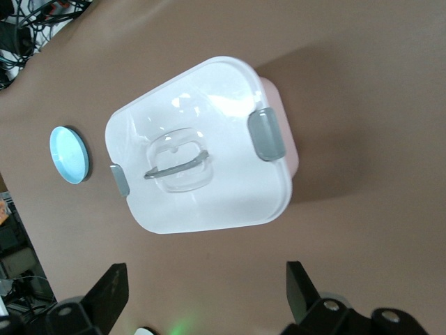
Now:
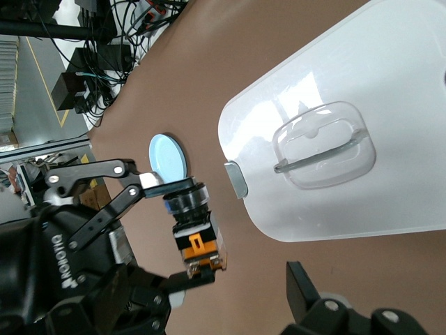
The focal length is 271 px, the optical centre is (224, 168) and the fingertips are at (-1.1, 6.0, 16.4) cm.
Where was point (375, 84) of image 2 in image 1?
[212, 119]
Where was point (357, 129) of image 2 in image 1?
[202, 150]
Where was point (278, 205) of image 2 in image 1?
[152, 203]
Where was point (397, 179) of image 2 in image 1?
[226, 188]
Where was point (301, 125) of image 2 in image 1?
[167, 142]
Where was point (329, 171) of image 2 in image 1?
[186, 179]
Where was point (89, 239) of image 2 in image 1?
out of view
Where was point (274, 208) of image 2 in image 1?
[150, 206]
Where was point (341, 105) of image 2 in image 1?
[192, 131]
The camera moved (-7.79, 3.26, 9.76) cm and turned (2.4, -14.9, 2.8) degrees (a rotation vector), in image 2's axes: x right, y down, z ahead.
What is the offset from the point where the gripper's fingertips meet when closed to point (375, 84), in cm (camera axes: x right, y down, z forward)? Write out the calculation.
In image 1: (212, 119)
Lens distortion: small
Without the rotation = (212, 119) rotated by (-2.4, 14.9, -2.8) degrees = (281, 129)
Parallax in x = 281 − 375 = -94 px
Pixels from centre = 281 − 224 = 57 px
Depth = (focal length × move right − pixels from centre × move ahead) / parallax = (271 × (-7.79) − 57 × 9.76) / (-94) = (-2111.09 − 556.32) / (-94) = -2667.41 / (-94) = 28.4 cm
Right of the camera ≈ 16.1 cm
Down from the camera ≈ -9.0 cm
From the fingertips = (right, down, depth) − fingertips = (16.1, -9.0, 28.4) − (-1.1, 6.0, 16.4) = (17.2, -15.0, 12.0) cm
Between the fingers? no
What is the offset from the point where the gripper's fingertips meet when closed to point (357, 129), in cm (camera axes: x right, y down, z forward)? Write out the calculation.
In image 1: (202, 150)
Lens distortion: small
Without the rotation = (202, 150) rotated by (-2.4, 14.9, -2.8) degrees = (272, 161)
Parallax in x = 272 − 357 = -85 px
Pixels from centre = 272 − 224 = 48 px
Depth = (focal length × move right − pixels from centre × move ahead) / parallax = (271 × (-7.79) − 48 × 9.76) / (-85) = (-2111.09 − 468.48) / (-85) = -2579.57 / (-85) = 30.3 cm
Right of the camera = (x − centre x) × depth / focal length = (357 − 224) × 30.3 / 271 = 14.9 cm
Down from the camera = (y − centre y) × depth / focal length = (129 − 168) × 30.3 / 271 = -4.4 cm
From the fingertips = (right, down, depth) − fingertips = (14.9, -4.4, 30.3) − (-1.1, 6.0, 16.4) = (16.0, -10.4, 13.9) cm
Between the fingers? no
